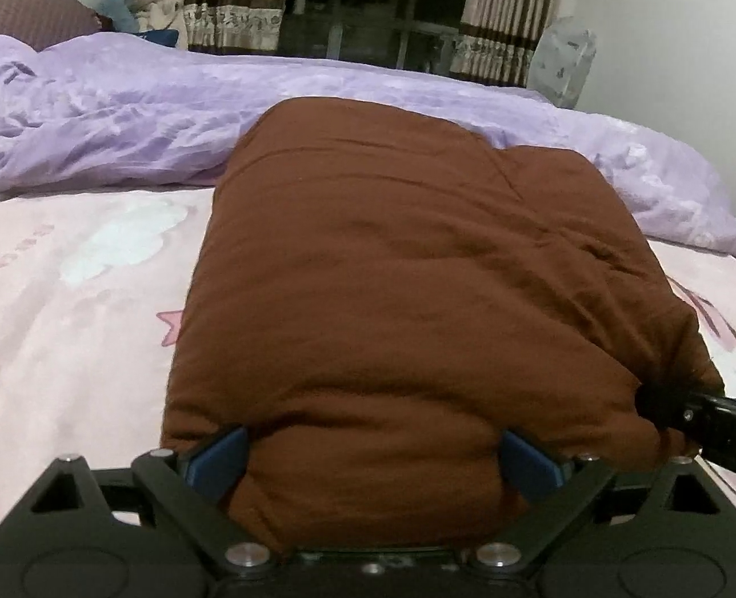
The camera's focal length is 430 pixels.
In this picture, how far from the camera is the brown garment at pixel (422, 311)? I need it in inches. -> 5.9 inches or so.
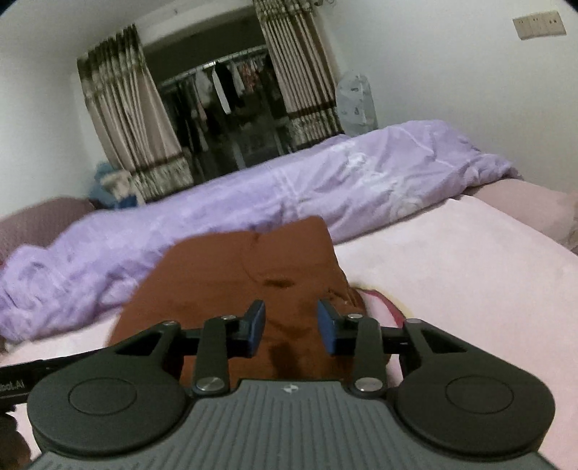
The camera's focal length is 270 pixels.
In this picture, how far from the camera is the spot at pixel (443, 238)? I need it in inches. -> 14.5 inches or so.
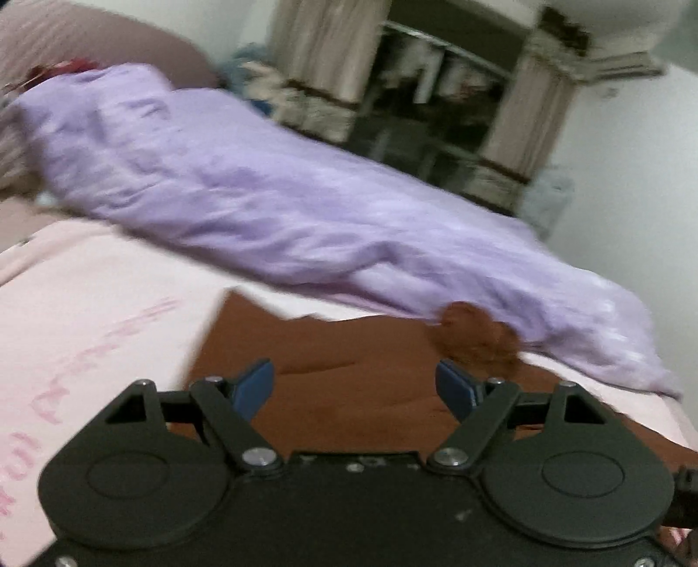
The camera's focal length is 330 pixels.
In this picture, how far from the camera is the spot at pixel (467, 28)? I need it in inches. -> 84.0 inches or so.
